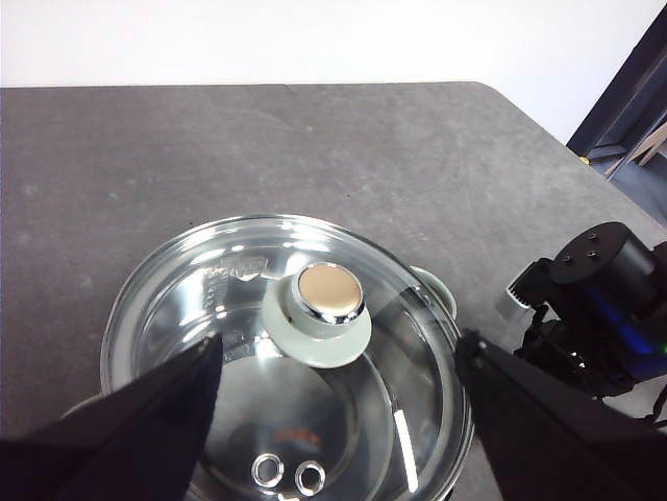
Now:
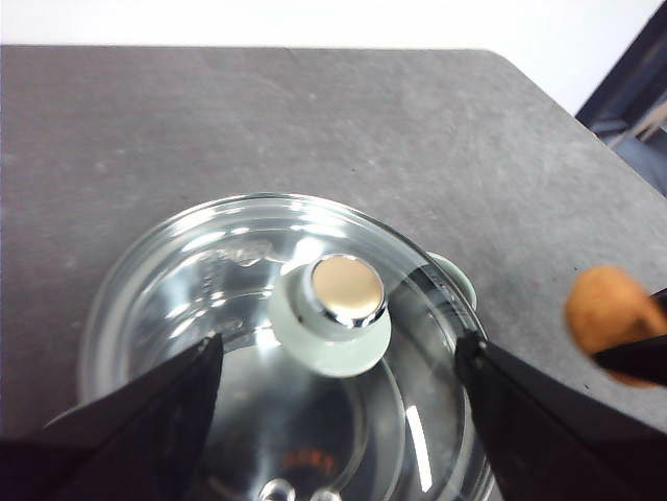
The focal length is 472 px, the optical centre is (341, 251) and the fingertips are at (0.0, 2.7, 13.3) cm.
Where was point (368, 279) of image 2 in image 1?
[348, 283]
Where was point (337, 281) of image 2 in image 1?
[321, 286]
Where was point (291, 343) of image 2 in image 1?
[283, 341]
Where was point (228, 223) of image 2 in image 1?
[227, 242]
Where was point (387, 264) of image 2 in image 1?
[369, 274]
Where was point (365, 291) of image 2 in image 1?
[345, 293]
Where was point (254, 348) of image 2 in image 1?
[254, 357]
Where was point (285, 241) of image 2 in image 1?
[278, 258]
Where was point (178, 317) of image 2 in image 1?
[186, 327]
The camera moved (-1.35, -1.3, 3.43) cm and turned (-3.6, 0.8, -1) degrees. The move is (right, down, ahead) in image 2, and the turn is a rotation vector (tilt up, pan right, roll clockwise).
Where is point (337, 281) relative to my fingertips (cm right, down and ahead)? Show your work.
Match in image 1: (321, 286)
Lens distortion: small
Corrected for the turn = (321, 286) rotated by (3.6, -0.8, 1) degrees = (314, 256)
Shift in y = 256 - 281 = -25 px
Pixels from centre = 256 - 251 = 5 px
Depth = (focal length · move down - pixels from centre · move ahead) / shift = (472 · (-1.3) - 5 · 3.43) / (-25) = (-613.6 - 17.15) / (-25) = -630.75 / (-25) = 25.2 cm
Right of the camera = (x - centre x) · depth / focal length = (337 - 341) · 25.2 / 472 = -0.2 cm
Down from the camera = (y - centre y) · depth / focal length = (281 - 251) · 25.2 / 472 = 1.6 cm
From the fingertips = (right, down, depth) - fingertips = (-0.2, 1.6, 25.2) - (0.0, 2.7, 13.3) = (-0.2, -1.1, 11.9) cm
Between the fingers? no
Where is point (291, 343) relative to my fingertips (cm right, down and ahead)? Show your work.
Match in image 1: (283, 341)
Lens distortion: small
Corrected for the turn = (283, 341) rotated by (3.6, -0.8, 1) degrees = (276, 310)
Shift in y = 310 - 343 = -33 px
Pixels from centre = 310 - 251 = 59 px
Depth = (focal length · move down - pixels from centre · move ahead) / shift = (472 · (-1.3) - 59 · 3.43) / (-33) = (-613.6 - 202.37) / (-33) = -815.97 / (-33) = 24.7 cm
Right of the camera = (x - centre x) · depth / focal length = (291 - 341) · 24.7 / 472 = -2.6 cm
Down from the camera = (y - centre y) · depth / focal length = (343 - 251) · 24.7 / 472 = 4.8 cm
From the fingertips = (right, down, depth) - fingertips = (-2.6, 4.8, 24.7) - (0.0, 2.7, 13.3) = (-2.6, 2.1, 11.4) cm
Between the fingers? no
